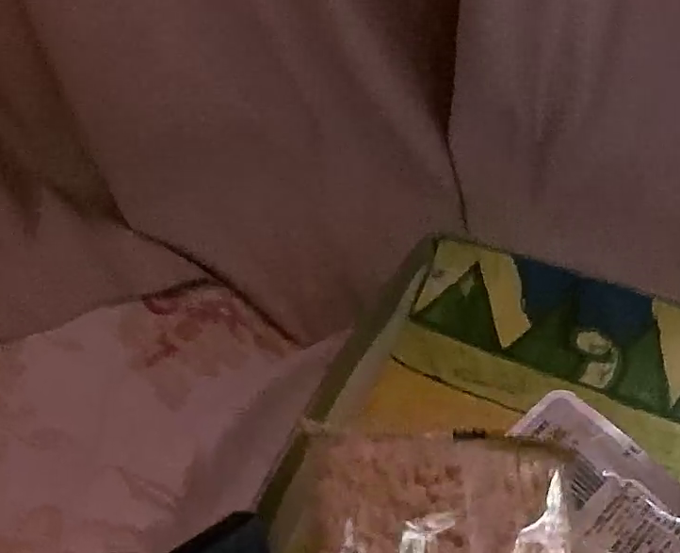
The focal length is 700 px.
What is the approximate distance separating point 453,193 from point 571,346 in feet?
0.493

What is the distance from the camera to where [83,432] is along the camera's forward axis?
249 mm

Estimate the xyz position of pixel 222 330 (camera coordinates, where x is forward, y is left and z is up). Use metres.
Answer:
(0.315, 0.054, -0.023)

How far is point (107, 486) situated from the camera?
0.757ft

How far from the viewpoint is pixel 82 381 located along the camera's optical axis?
271 mm

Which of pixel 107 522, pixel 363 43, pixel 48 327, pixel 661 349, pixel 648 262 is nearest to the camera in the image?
pixel 107 522

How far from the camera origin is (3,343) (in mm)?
278

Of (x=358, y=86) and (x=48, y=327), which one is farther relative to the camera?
(x=358, y=86)

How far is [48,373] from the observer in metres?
0.270

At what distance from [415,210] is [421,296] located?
89 millimetres

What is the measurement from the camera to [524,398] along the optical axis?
0.304 metres

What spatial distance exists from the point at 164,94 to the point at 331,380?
0.555 ft

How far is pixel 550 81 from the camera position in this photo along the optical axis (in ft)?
1.376

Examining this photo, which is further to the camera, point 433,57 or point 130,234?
point 433,57

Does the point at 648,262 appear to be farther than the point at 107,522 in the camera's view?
Yes

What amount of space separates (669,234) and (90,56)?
0.373 meters

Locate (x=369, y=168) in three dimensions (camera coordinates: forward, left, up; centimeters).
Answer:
(41.5, -1.7, 6.5)

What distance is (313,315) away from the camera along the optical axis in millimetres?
341

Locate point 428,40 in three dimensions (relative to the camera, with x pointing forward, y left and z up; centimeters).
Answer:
(39.6, -4.7, 14.0)

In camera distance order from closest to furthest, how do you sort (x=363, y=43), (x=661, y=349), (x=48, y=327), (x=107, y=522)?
(x=107, y=522) → (x=48, y=327) → (x=661, y=349) → (x=363, y=43)

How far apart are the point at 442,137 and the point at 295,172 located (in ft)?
0.336

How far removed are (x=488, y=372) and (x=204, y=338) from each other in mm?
131

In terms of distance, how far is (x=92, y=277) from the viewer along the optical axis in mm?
323
